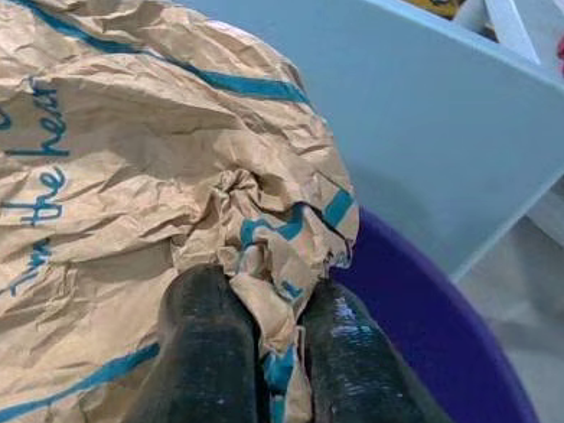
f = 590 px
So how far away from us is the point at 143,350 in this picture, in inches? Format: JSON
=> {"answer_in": 4.3}
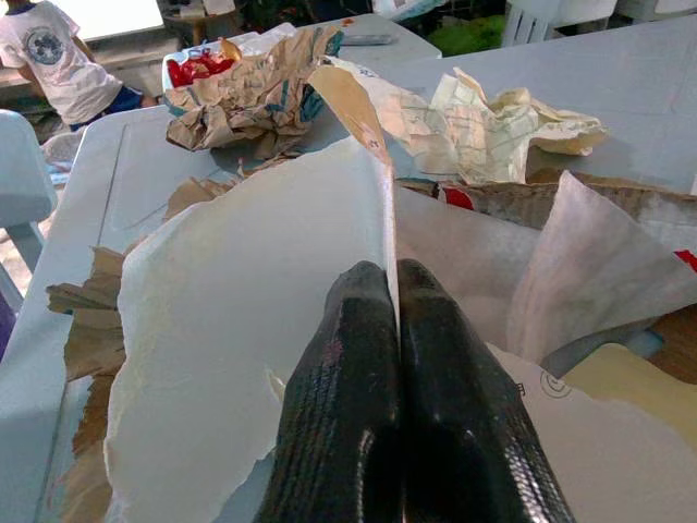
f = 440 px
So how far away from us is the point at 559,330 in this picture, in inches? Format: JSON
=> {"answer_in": 6.1}
